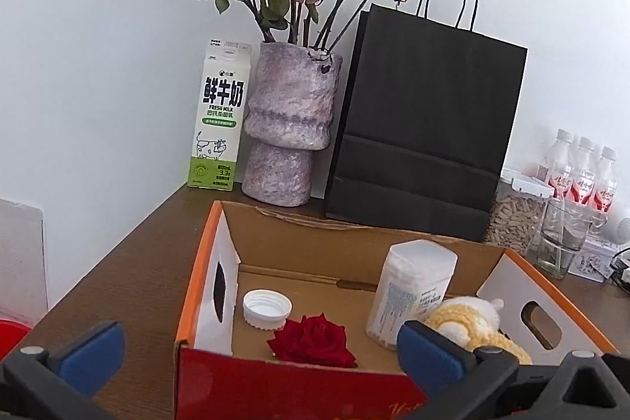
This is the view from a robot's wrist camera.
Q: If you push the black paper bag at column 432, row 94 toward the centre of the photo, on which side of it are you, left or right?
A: Right
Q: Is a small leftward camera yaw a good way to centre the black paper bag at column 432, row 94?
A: No
